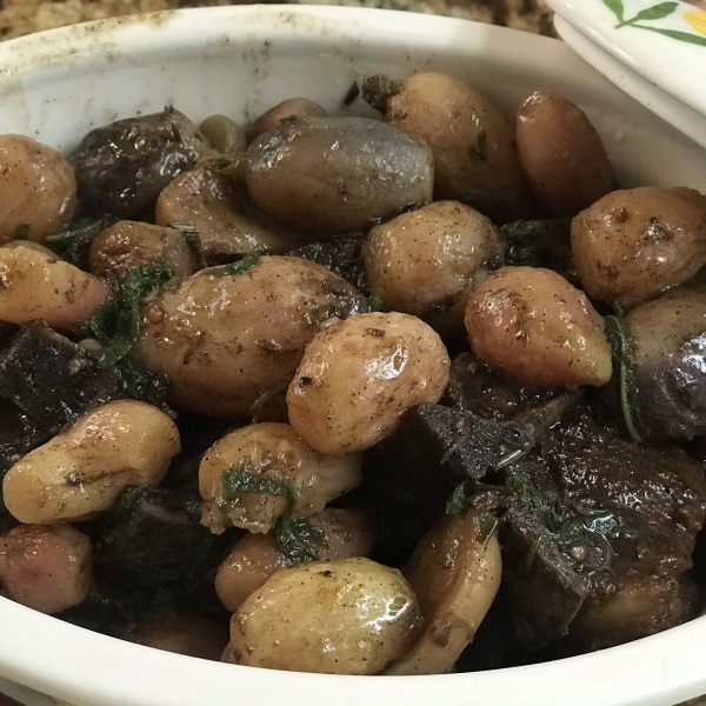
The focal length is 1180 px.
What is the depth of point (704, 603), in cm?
28.7
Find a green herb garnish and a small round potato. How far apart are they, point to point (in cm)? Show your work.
Green herb garnish: pixel (625, 375), depth ≈ 29.5 cm
Small round potato: pixel (239, 330), depth ≈ 29.0 cm
Difference across the image ≈ 9.7 cm
Depth difference = 29.5 − 29.0 = 0.5 cm
Straight-line distance = √(difference across the image² + depth difference²) = √(9.7² + 0.5²) = 9.7 cm
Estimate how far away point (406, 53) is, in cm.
37.2
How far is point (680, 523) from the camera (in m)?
0.290
